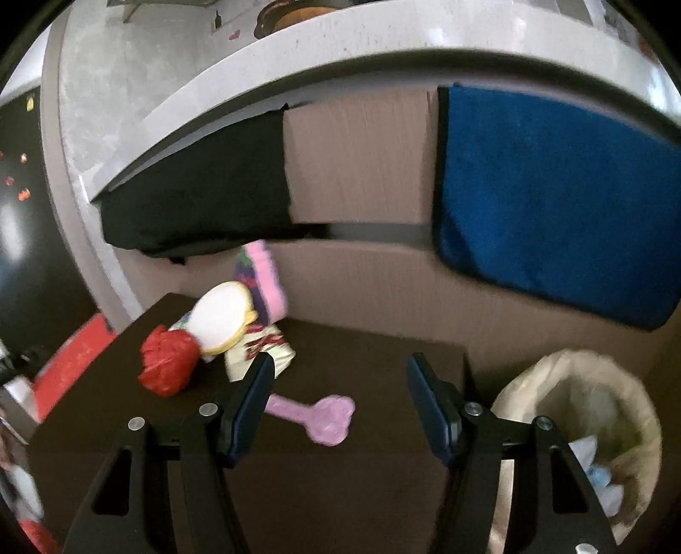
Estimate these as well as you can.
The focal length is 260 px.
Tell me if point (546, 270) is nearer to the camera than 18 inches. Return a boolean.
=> True
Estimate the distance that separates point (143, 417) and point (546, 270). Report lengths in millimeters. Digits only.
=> 479
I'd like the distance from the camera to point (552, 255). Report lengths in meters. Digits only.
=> 0.179
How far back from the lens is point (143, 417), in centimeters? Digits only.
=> 23.3
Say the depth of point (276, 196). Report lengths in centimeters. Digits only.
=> 25.9
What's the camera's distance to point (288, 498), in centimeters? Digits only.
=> 16.4
